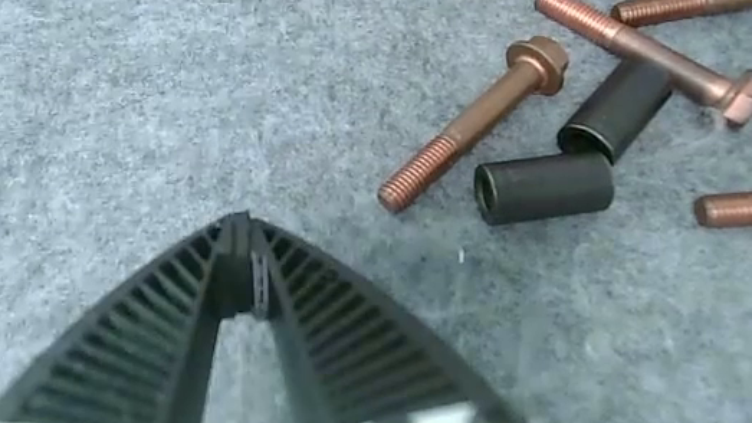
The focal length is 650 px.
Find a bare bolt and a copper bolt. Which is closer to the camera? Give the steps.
Bare bolt: at (728, 210), depth ≈ 18.1 cm
Copper bolt: at (537, 62), depth ≈ 20.3 cm
Comparison: 18.1 < 20.3
Closer: bare bolt
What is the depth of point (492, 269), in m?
0.18
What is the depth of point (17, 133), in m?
0.21
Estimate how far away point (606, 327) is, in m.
0.17
